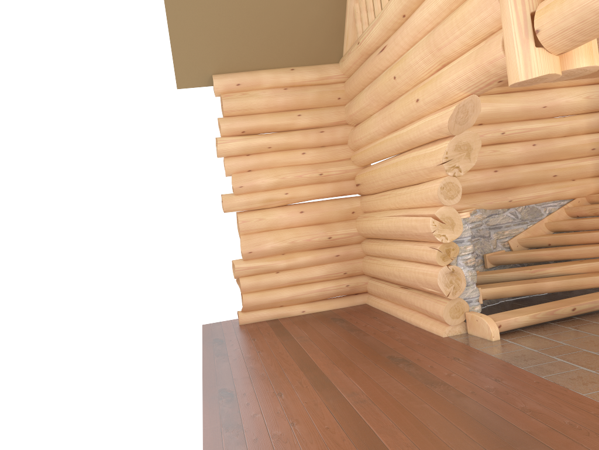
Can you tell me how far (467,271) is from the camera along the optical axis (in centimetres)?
659

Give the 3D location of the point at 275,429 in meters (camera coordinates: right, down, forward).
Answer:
(-0.20, 1.72, 4.37)

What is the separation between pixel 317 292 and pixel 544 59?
5.95 metres

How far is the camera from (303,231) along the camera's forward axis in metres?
9.25

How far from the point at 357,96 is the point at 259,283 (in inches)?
143

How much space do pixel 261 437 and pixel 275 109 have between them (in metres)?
6.24

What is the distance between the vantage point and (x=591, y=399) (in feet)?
13.4

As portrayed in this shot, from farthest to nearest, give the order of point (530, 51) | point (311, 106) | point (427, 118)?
1. point (311, 106)
2. point (427, 118)
3. point (530, 51)

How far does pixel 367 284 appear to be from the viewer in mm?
9459

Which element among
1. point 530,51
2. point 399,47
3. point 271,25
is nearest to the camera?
point 530,51

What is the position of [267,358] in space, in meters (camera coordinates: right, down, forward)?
(-0.41, 1.71, 6.63)

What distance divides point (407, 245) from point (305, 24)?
167 inches

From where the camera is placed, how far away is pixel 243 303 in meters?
9.04

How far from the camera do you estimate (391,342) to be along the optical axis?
260 inches

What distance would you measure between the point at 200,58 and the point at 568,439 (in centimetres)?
764

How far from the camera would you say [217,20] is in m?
8.47

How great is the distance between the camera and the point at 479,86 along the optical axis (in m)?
5.18

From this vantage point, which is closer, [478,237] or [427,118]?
[427,118]

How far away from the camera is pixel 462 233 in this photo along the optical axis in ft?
21.5

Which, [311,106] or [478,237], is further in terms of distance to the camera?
[311,106]

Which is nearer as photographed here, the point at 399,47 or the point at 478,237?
the point at 399,47

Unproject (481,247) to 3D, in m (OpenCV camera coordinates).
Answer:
(2.77, 0.34, 7.90)

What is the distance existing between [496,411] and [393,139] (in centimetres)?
423
